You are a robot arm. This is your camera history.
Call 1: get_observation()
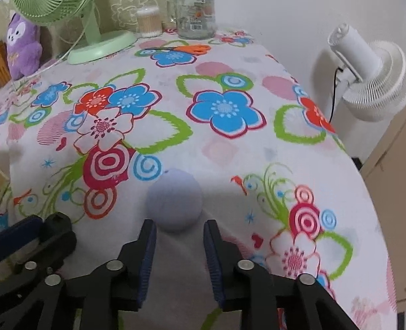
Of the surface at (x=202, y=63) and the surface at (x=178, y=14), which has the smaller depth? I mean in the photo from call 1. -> The closer one is the surface at (x=202, y=63).
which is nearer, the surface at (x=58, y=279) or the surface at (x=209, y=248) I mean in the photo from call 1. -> The surface at (x=58, y=279) is in front.
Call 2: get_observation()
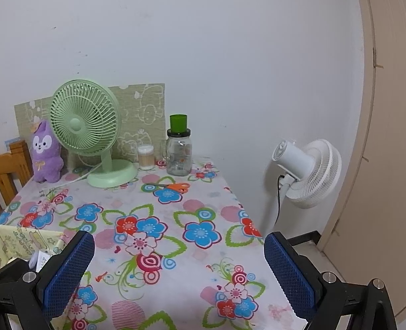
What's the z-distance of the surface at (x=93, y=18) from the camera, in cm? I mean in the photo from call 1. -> About 31.7 cm from the camera.
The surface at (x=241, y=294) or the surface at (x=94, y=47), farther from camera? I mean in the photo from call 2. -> The surface at (x=94, y=47).
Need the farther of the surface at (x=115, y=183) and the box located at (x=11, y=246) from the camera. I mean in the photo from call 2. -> Looks like the surface at (x=115, y=183).
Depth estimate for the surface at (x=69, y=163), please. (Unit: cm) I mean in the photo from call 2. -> Estimated at 66.5 cm.
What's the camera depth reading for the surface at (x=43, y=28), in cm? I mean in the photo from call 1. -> 34.8 cm from the camera.
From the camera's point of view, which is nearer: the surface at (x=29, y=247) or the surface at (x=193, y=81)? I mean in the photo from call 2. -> The nearer one is the surface at (x=29, y=247).
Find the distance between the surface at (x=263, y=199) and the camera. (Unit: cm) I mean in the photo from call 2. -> Depth: 98.0 cm.
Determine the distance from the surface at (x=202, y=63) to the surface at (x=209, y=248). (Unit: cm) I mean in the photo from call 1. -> Best guess: 27.5 cm.
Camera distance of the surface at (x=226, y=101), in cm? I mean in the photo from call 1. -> Looks like 22.0 cm.
